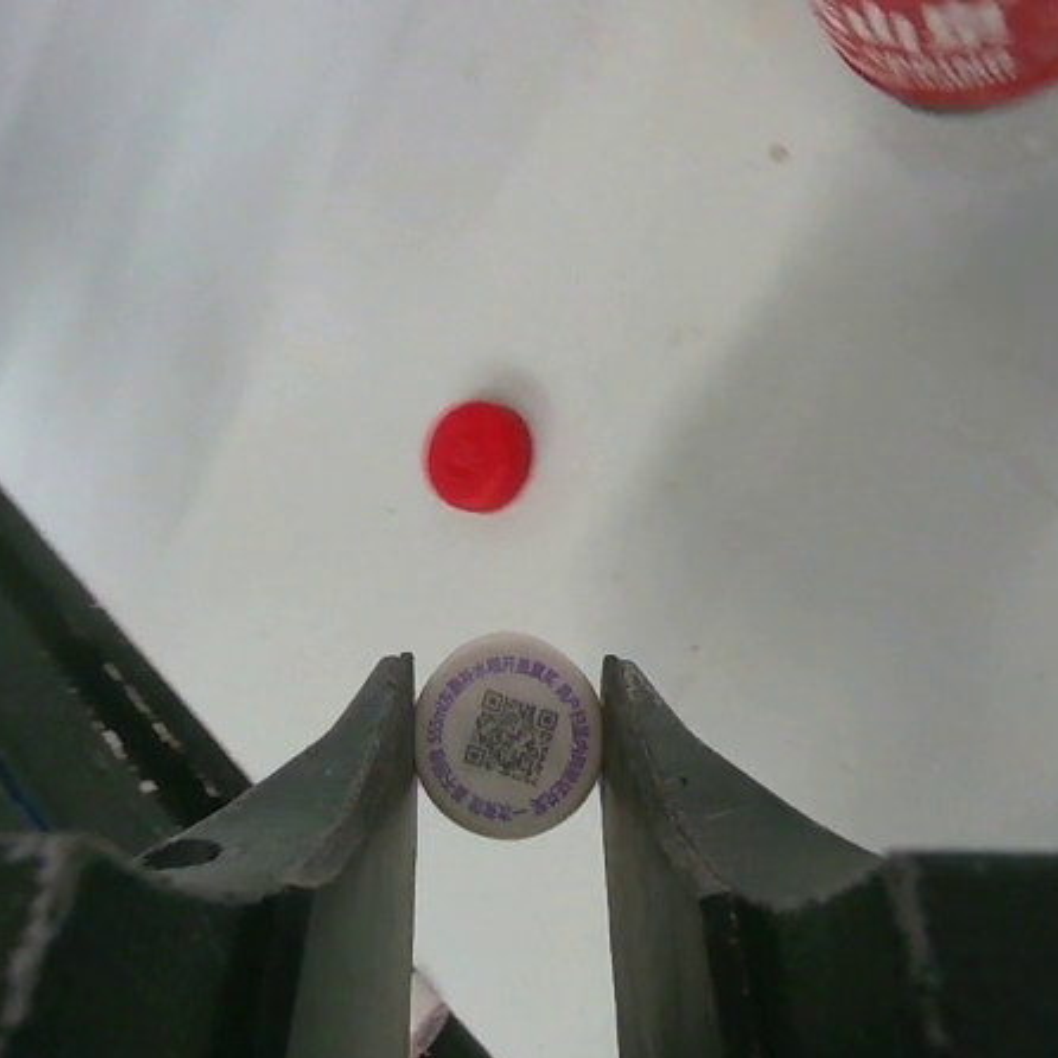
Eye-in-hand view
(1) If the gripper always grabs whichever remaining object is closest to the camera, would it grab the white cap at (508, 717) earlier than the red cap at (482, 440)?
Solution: yes
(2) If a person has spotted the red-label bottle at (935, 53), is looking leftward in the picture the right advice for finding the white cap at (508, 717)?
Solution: yes
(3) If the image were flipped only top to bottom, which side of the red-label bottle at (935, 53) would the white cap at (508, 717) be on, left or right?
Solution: left
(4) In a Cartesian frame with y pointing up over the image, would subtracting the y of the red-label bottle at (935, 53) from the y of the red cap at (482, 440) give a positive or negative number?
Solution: negative
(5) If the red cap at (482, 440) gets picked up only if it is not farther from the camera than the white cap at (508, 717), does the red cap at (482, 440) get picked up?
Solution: no
